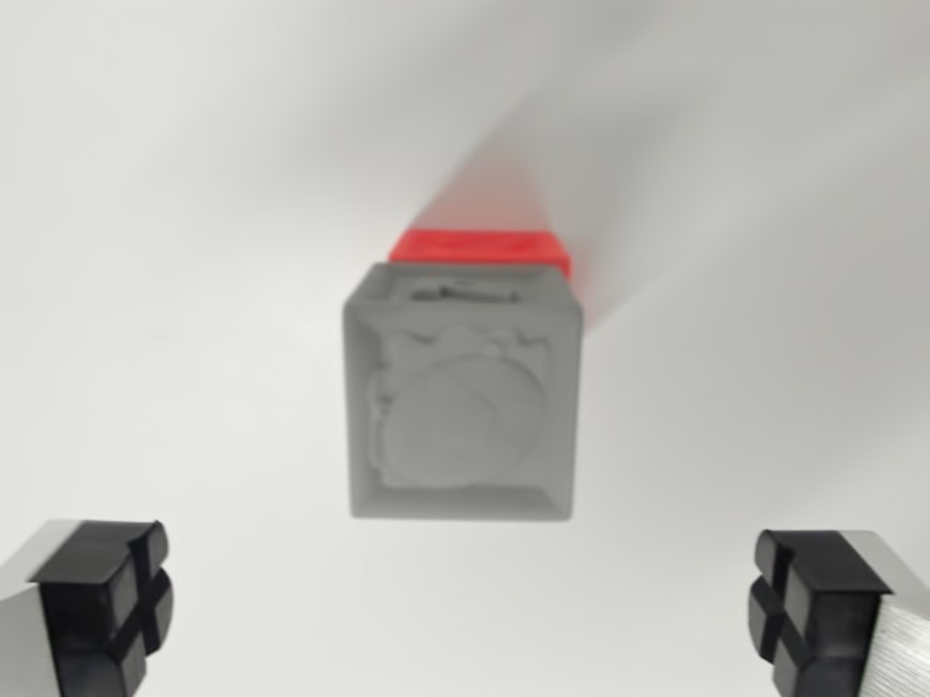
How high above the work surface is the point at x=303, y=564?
The point at x=303, y=564 is 0.000 m above the work surface.

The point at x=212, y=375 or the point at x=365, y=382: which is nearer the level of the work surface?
The one that's lower is the point at x=212, y=375.

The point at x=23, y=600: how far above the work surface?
Measured up from the work surface, the point at x=23, y=600 is at 0.192 m.

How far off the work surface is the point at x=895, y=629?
The point at x=895, y=629 is 0.192 m above the work surface.

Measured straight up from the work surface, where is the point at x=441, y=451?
Measured up from the work surface, the point at x=441, y=451 is at 0.108 m.

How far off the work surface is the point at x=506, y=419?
Measured up from the work surface, the point at x=506, y=419 is at 0.107 m.

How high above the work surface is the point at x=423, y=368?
The point at x=423, y=368 is 0.107 m above the work surface.

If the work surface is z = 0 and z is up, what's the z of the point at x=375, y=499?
The point at x=375, y=499 is 0.108 m above the work surface.

